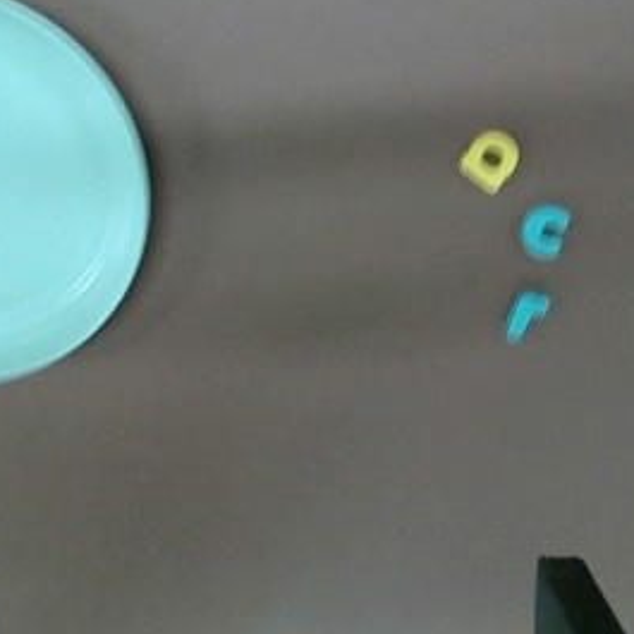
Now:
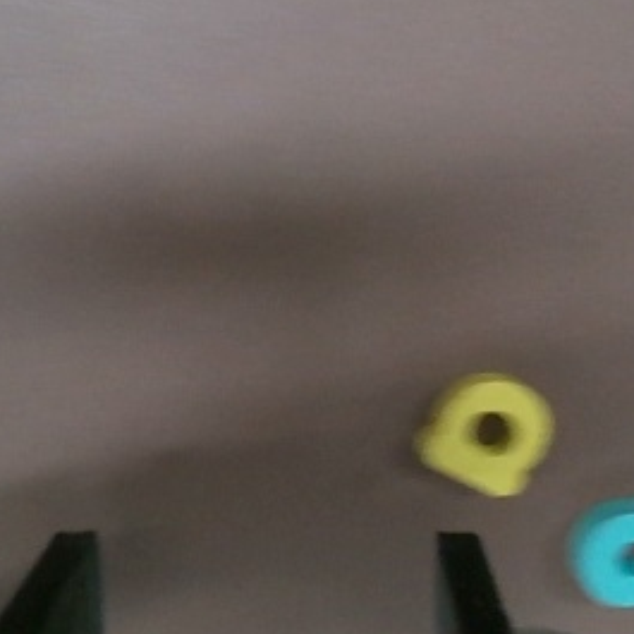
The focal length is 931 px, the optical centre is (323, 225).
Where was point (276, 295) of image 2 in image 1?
[406, 77]
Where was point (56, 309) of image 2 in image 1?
[309, 67]
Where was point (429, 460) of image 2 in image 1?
[462, 166]
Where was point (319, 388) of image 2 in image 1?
[418, 123]
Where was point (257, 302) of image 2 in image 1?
[397, 79]
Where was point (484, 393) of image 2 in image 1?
[492, 137]
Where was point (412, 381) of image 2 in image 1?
[460, 128]
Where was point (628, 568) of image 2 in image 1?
[547, 236]
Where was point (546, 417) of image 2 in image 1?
[520, 157]
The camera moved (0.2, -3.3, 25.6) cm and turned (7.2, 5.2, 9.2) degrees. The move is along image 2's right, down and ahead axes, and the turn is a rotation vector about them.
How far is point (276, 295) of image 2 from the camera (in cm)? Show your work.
Same point in image 1: (406, 77)
Lens distortion: small
Corrected for the turn = (406, 77) rotated by (-7.2, -5.2, -9.2) degrees = (306, 191)
Disparity in y = 191 - 295 = -104 px
Pixels from centre = 191 - 225 = -34 px
Depth = (focal length × move down - pixels from centre × move ahead) / disparity = (931 × (-3.3) - (-34) × 25.6) / (-104) = (-3072.3 - (-870.4)) / (-104) = -2201.9 / (-104) = 21.2 cm
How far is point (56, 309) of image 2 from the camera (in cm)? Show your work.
Same point in image 1: (309, 67)
Lens distortion: small
Corrected for the turn = (309, 67) rotated by (-7.2, -5.2, -9.2) degrees = (209, 195)
Disparity in x = 209 - 56 = 153 px
Pixels from centre = 209 - 323 = -114 px
Depth = (focal length × move right - pixels from centre × move ahead) / disparity = (931 × 0.2 - (-114) × 25.6) / 153 = (186.2 - (-2918.4)) / 153 = 3104.6 / 153 = 20.3 cm
